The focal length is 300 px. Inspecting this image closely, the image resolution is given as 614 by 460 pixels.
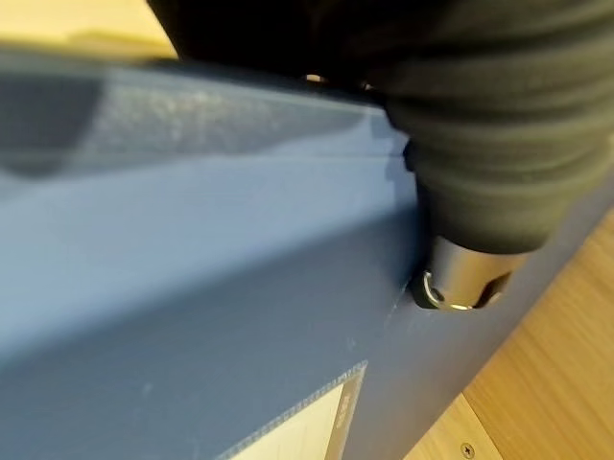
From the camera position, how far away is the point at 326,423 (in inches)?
4.89

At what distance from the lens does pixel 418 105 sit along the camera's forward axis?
0.060m

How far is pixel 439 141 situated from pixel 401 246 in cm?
3.7

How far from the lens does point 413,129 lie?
6.3cm

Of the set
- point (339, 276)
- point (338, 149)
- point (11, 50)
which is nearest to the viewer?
point (11, 50)

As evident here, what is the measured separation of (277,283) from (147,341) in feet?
0.099

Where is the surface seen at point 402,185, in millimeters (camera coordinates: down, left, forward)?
(-16, -23, 77)

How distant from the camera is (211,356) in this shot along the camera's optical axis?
0.075m

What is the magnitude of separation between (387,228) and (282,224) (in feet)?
0.107

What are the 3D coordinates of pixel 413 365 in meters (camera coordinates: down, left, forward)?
(0.059, -0.050, 0.148)

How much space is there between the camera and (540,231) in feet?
0.219

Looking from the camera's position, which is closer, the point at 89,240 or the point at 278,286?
the point at 89,240

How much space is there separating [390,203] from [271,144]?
3.7 centimetres

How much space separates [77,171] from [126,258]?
0.016m

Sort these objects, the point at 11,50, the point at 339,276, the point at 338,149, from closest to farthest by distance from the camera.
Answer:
the point at 11,50, the point at 338,149, the point at 339,276

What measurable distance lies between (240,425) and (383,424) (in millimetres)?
108

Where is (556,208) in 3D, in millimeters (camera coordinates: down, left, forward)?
(-8, -51, 63)

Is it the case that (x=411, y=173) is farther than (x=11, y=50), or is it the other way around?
(x=411, y=173)

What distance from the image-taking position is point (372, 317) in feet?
0.340

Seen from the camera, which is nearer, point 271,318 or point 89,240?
point 89,240

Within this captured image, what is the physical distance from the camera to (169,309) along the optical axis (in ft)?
0.203

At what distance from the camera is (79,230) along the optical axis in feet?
0.156

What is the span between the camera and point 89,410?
0.215ft
